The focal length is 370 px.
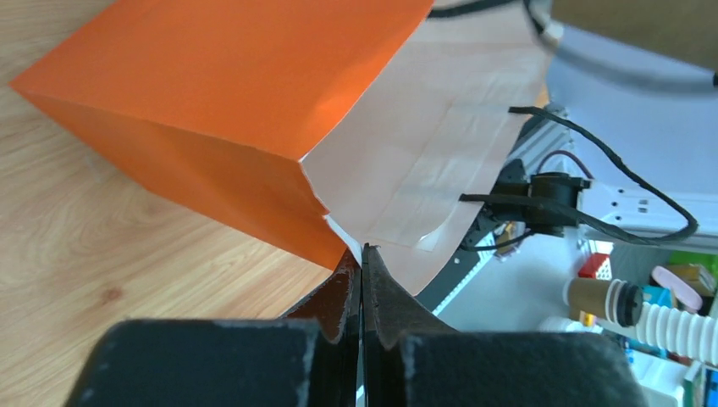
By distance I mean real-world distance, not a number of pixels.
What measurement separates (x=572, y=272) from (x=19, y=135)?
93.1 cm

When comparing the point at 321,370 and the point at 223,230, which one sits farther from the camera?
the point at 223,230

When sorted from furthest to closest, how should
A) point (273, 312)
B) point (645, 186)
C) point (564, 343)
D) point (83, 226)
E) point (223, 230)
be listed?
point (645, 186) → point (273, 312) → point (223, 230) → point (83, 226) → point (564, 343)

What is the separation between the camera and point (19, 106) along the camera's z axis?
26.4 cm

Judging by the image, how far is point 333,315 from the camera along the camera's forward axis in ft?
0.256

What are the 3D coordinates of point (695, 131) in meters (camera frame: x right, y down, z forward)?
(0.566, -0.131, 0.621)

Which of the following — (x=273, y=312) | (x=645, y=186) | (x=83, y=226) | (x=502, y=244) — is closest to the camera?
(x=83, y=226)

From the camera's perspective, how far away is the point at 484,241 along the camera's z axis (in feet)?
1.999

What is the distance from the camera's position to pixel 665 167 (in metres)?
0.680

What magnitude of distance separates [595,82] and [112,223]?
31.44 inches

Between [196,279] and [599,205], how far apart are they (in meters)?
0.489

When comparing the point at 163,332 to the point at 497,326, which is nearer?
the point at 163,332

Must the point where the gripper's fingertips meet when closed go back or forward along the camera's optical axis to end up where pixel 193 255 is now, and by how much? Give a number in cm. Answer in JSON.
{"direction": "forward", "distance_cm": 19.2}

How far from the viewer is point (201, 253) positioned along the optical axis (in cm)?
34.6

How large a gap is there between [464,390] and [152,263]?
353mm

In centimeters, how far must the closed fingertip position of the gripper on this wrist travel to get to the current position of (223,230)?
24.8

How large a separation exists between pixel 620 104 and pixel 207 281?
2.501 feet

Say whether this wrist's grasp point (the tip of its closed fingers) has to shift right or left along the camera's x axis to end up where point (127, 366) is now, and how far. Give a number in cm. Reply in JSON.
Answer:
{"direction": "left", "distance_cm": 1.9}

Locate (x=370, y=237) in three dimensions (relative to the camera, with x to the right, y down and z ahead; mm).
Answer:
(2, 15, 175)

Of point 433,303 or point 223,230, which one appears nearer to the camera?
point 223,230

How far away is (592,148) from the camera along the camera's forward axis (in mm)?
763

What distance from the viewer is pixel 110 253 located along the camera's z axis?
30.2 centimetres

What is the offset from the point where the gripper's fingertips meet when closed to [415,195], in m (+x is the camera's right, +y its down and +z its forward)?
(0.026, -0.023, 0.035)

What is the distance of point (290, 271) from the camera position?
40.3cm

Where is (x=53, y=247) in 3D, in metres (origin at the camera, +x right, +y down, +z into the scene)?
(-0.241, 0.031, 0.280)

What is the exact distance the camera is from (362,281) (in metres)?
0.106

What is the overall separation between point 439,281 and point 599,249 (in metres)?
0.573
